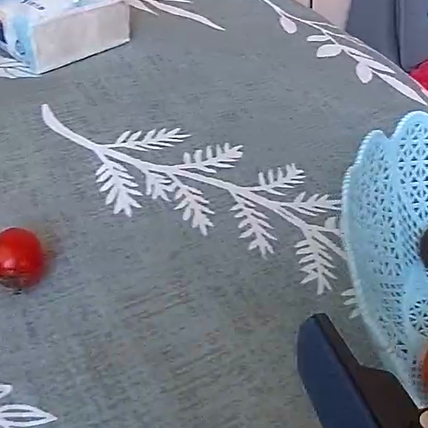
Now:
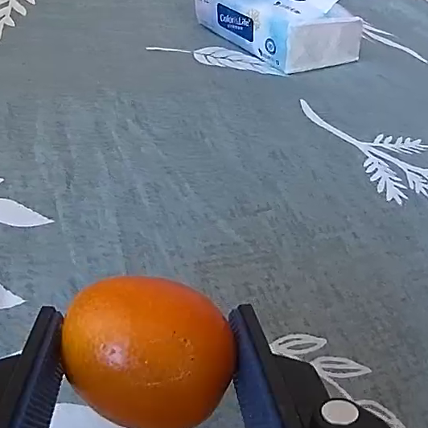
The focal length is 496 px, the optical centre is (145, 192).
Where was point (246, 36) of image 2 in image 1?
[1, 38]
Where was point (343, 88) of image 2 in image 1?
[100, 80]
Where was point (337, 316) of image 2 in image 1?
[27, 359]
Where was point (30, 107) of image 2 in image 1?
out of view
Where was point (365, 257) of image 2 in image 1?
[72, 287]
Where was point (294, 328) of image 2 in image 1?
out of view
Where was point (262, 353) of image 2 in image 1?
on the gripper
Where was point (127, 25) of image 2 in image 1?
out of view
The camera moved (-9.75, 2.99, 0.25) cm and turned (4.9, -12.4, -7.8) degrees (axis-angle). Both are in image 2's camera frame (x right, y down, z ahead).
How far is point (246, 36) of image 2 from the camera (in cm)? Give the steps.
Same point in image 1: (1, 38)
Lens distortion: too large to triangulate
Estimated depth ≈ 38.0 cm
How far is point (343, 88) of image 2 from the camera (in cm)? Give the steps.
Same point in image 1: (100, 80)
Lens distortion: too large to triangulate
Estimated depth ≈ 34.9 cm
